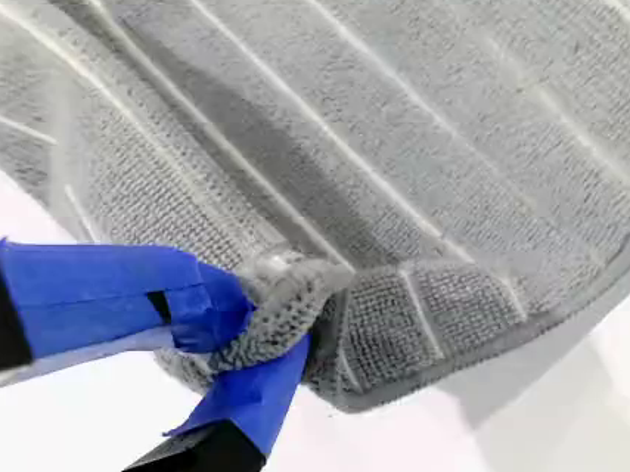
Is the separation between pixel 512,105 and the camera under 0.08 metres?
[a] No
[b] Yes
a
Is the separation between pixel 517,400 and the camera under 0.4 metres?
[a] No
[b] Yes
b
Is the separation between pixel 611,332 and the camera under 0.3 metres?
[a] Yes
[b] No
a
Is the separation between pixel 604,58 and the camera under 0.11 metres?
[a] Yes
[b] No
b
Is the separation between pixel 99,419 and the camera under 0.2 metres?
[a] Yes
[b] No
b
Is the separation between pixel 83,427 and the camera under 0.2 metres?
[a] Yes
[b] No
b
